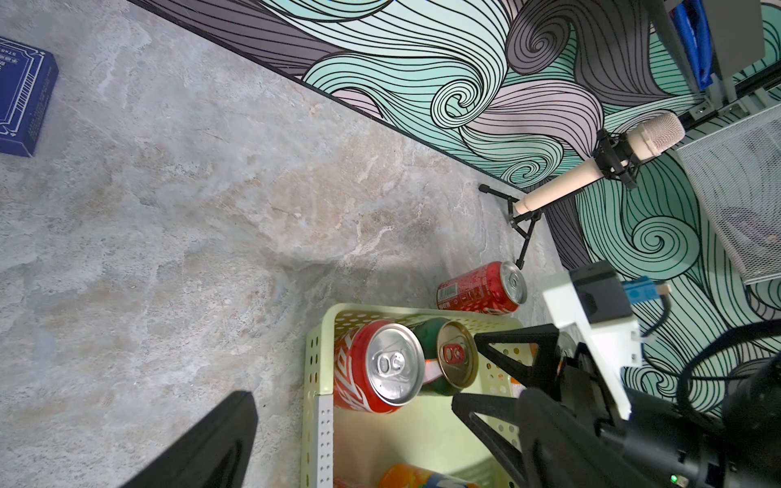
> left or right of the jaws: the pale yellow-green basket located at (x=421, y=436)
right
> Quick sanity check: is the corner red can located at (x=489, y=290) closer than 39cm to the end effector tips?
yes
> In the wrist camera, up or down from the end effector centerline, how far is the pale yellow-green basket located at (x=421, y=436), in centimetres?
24.3cm down
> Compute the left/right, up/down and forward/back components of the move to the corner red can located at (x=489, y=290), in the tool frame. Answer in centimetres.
13.0cm right, 10.9cm down, 22.0cm forward
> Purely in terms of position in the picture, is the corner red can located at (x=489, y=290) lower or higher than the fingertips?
higher
